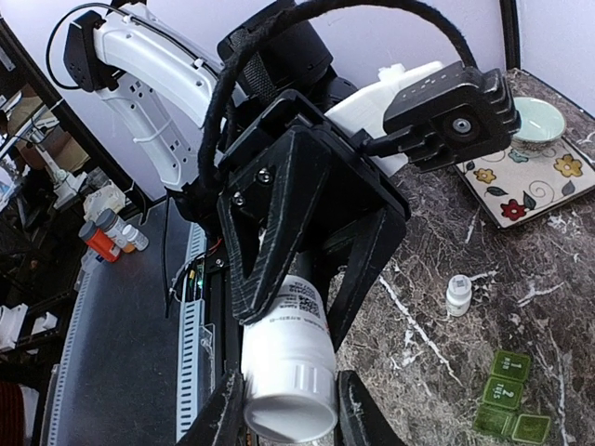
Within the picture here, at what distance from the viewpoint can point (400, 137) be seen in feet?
0.41

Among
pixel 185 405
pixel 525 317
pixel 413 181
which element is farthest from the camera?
pixel 413 181

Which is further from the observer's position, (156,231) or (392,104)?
(156,231)

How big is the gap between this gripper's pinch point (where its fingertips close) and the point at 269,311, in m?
0.03

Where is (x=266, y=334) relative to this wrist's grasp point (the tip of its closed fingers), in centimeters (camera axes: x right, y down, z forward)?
(-0.8, -1.6, 0.6)

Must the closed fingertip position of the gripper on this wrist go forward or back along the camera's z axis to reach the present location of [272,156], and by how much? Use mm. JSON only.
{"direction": "forward", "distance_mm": 46}

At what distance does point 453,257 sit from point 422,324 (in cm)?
10.0

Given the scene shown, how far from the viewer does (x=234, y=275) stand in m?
0.13

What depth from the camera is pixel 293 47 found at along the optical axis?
0.607ft

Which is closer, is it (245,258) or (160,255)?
(245,258)

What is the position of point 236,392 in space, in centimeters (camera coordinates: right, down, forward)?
(-1.5, 4.8, 8.1)

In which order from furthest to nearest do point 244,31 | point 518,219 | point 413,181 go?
point 413,181
point 518,219
point 244,31

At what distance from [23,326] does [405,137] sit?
3.467 feet

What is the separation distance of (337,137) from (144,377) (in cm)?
48.6

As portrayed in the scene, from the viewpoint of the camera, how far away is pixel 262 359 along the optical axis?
9.1cm

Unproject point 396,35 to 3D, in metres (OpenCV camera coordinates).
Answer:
(0.225, -0.393, 0.562)

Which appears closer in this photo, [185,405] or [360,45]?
[185,405]

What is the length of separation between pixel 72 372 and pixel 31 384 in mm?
216

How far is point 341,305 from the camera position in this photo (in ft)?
0.43

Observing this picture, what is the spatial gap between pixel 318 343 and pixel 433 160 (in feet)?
0.29

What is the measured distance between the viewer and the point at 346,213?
166 millimetres

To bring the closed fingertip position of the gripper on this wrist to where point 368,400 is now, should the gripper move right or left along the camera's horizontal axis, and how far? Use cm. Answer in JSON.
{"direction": "right", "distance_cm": 2.0}

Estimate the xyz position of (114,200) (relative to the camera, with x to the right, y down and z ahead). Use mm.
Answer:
(-511, -70, 841)

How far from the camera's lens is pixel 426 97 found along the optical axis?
10.7cm

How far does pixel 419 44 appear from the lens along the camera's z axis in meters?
0.58

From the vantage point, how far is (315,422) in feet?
0.27

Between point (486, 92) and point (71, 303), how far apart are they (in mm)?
886
